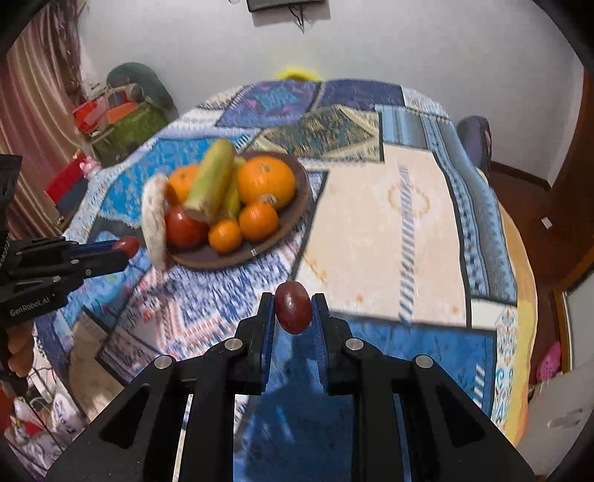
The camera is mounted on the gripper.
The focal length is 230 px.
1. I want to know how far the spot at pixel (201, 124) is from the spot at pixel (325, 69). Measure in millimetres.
935 mm
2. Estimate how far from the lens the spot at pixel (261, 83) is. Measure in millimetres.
523 mm
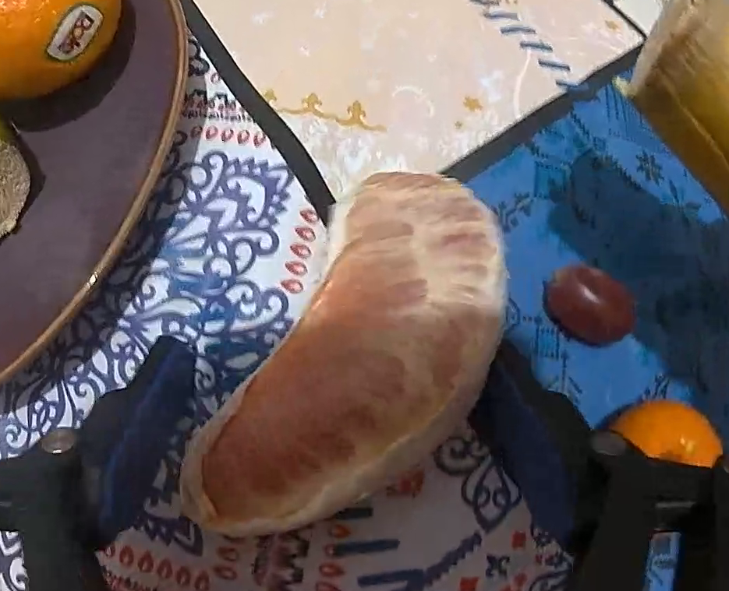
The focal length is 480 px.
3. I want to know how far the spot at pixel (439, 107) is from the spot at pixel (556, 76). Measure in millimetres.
52 mm
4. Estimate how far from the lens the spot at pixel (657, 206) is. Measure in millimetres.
142 mm
